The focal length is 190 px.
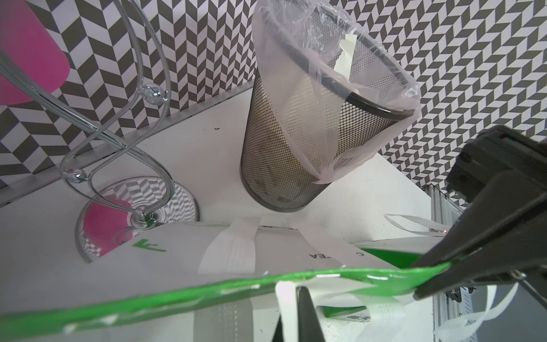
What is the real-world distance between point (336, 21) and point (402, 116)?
0.219 m

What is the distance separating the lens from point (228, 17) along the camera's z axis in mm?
386

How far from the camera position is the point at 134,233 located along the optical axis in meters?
0.267

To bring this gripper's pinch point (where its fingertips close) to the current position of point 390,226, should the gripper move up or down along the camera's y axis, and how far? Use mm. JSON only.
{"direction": "down", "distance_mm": 58}

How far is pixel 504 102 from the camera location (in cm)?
53.9

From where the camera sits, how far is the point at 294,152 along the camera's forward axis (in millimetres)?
258

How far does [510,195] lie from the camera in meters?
0.101

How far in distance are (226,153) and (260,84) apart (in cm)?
21.3

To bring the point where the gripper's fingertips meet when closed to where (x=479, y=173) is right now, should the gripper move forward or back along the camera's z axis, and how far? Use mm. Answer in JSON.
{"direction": "forward", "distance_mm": 33}

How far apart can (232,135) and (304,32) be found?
0.255 metres

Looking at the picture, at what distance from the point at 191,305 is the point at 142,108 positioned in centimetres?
40.9

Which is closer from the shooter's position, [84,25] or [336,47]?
[84,25]

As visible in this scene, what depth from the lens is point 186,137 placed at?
0.405 metres

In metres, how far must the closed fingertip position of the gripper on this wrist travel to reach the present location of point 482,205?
0.114

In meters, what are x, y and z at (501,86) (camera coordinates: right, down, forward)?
(0.577, -0.255, 0.523)

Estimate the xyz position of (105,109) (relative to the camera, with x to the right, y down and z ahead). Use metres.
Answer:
(-0.297, -0.112, 0.306)

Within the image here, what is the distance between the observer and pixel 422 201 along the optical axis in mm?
660

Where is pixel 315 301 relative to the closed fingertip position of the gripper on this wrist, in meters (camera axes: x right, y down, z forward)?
(0.013, 0.005, 0.002)

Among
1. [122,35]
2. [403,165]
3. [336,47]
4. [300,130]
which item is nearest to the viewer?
[300,130]

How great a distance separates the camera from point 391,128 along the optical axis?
21.7cm

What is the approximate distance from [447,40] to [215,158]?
0.673m

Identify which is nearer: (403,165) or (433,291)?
(433,291)

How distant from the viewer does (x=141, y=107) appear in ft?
1.151

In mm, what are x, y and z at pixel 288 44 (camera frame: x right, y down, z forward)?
(-1, -124, 181)

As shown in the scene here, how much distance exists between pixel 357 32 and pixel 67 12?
0.386 meters

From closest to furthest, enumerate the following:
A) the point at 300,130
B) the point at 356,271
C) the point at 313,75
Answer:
the point at 356,271 → the point at 313,75 → the point at 300,130

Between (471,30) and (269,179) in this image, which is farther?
(471,30)
